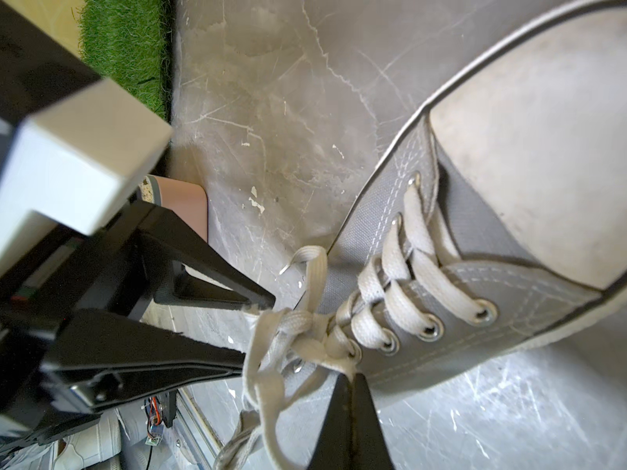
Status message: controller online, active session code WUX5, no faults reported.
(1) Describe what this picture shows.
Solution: A grey canvas shoe with white laces rests on a scuffed, shiny grey surface, with black gripper fingers close to the laces and a patch of green artificial grass in the corner.
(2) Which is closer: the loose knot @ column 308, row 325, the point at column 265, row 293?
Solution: loose knot @ column 308, row 325
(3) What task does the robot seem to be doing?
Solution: Handling or tying shoelaces
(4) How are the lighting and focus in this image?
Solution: The scene is brightly lit and the laces are fairly clear, with some glare on the shiny surface.
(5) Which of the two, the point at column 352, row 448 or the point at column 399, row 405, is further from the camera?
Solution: point at column 399, row 405
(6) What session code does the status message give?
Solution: The active session code is WUX5.
